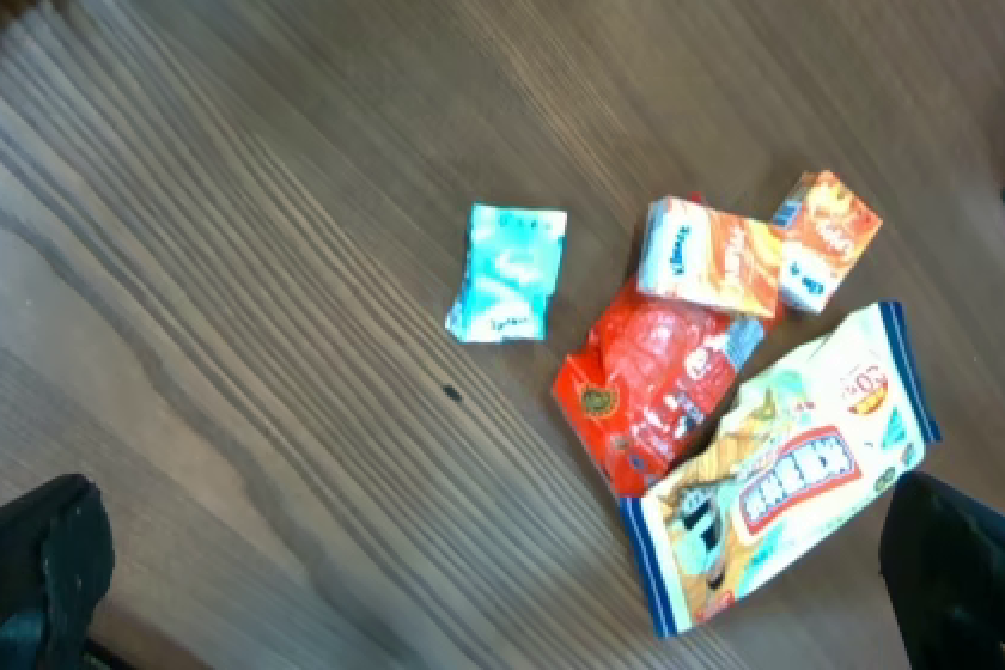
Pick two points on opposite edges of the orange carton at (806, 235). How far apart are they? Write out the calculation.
Real size ≈ 5.7 cm
Edge pixels: (775, 213), (851, 268)
Size in pixels = sqrt((851 - 775)^2 + (268 - 213)^2) = 94 px
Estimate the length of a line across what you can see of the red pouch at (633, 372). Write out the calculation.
Real size ≈ 8.2 cm
Edge pixels: (586, 341), (704, 418)
Size in pixels = sqrt((704 - 586)^2 + (418 - 341)^2) = 141 px
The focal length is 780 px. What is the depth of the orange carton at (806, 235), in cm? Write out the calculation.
Distance = focal length * real size / size in pixels = 780 * 5.7 / 94 = 47.3 cm
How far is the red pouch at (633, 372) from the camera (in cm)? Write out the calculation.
Distance = focal length * real size / size in pixels = 780 * 8.2 / 141 = 45.4 cm
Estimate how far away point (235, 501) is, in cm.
40.1
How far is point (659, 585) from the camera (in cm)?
46.9
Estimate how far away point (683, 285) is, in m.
0.400
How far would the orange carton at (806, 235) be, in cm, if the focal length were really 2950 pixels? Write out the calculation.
Distance = focal length * real size / size in pixels = 2950 * 5.7 / 94 = 178.9 cm
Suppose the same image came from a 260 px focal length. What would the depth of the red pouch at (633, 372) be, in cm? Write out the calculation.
Distance = focal length * real size / size in pixels = 260 * 8.2 / 141 = 15.1 cm
